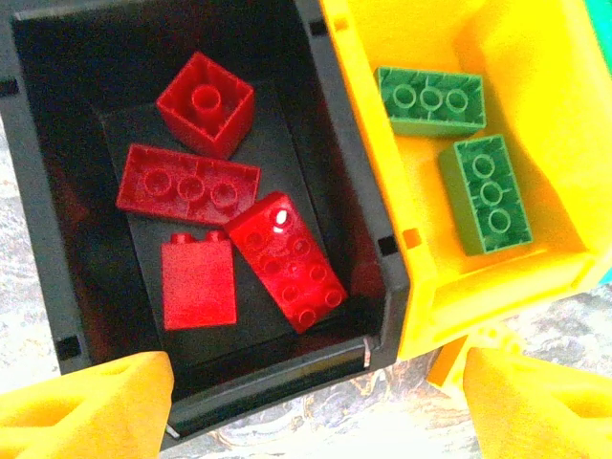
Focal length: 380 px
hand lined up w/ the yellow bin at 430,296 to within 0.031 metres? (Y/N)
N.
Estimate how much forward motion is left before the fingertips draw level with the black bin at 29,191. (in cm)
4.6
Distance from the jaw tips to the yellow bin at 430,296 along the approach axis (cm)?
5.4
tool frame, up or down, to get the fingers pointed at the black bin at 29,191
up
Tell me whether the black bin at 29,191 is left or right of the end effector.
left
